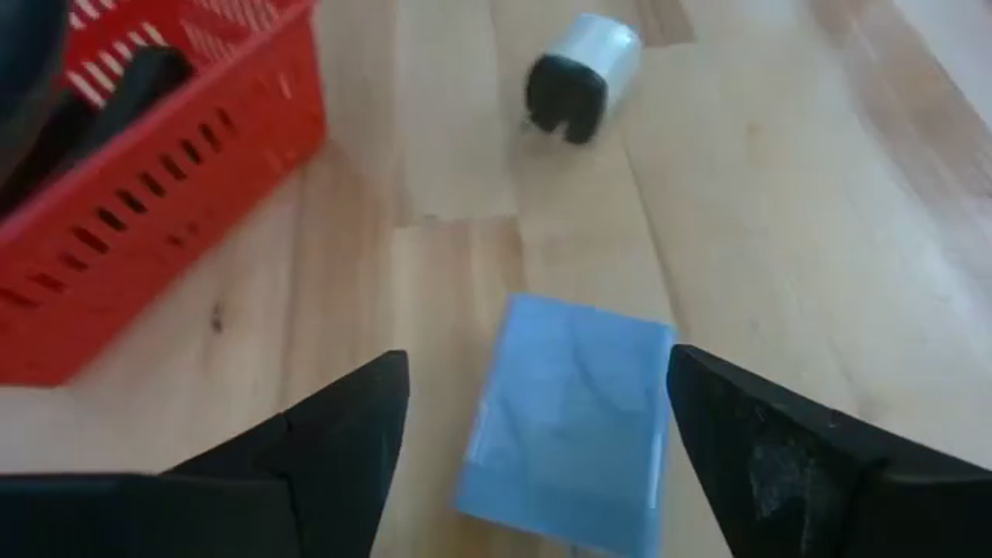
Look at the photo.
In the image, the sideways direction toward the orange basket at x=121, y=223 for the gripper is left.
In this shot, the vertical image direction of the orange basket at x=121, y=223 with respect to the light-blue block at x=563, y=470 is up.
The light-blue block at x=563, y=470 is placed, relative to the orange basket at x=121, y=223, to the right in this shot.
